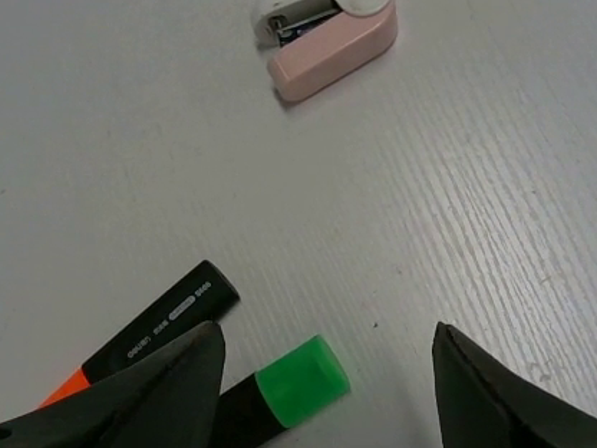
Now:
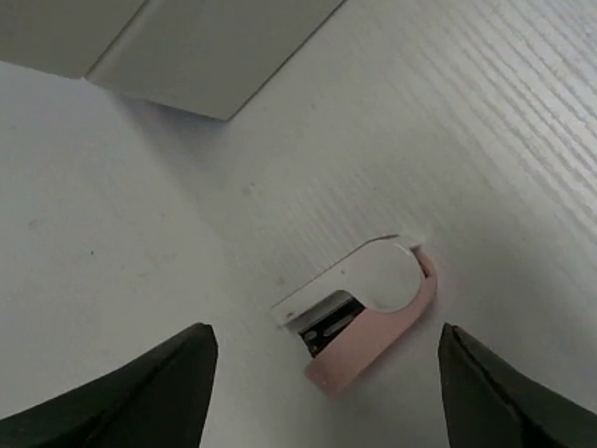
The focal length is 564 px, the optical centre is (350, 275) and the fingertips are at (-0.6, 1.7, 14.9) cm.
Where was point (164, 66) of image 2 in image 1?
out of view
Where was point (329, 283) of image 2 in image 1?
out of view
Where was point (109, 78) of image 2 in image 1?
out of view
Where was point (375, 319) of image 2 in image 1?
[345, 21]
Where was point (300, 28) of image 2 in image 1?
out of view
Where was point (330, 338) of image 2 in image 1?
[301, 34]
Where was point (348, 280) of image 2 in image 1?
out of view
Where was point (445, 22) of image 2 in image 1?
out of view
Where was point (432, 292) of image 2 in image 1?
[392, 11]
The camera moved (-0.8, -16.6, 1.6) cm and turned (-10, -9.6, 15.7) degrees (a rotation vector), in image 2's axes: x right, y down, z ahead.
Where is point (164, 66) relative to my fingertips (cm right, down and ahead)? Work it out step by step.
Match in image 1: out of view, so can't triangulate
Depth by eye ≈ 18.0 cm
Right of the camera = (x − centre x) × depth ÷ focal length = (164 − 350) × 18.0 ÷ 564 = -5.9 cm
Down from the camera = (y − centre y) × depth ÷ focal length = (66 − 275) × 18.0 ÷ 564 = -6.7 cm
From the fingertips = (right, down, depth) − fingertips = (-5.9, -6.7, 18.0) − (-0.6, 1.7, 14.9) = (-5.3, -8.4, 3.1) cm
Between the fingers? no
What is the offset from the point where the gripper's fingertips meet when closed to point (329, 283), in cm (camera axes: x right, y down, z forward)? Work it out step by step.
Match in image 1: out of view, so can't triangulate
Depth by eye ≈ 20.4 cm
Right of the camera = (x − centre x) × depth ÷ focal length = (329 − 350) × 20.4 ÷ 564 = -0.8 cm
Down from the camera = (y − centre y) × depth ÷ focal length = (283 − 275) × 20.4 ÷ 564 = 0.3 cm
From the fingertips = (right, down, depth) − fingertips = (-0.8, 0.3, 20.4) − (-0.6, 1.7, 14.9) = (-0.2, -1.4, 5.5) cm
Between the fingers? no
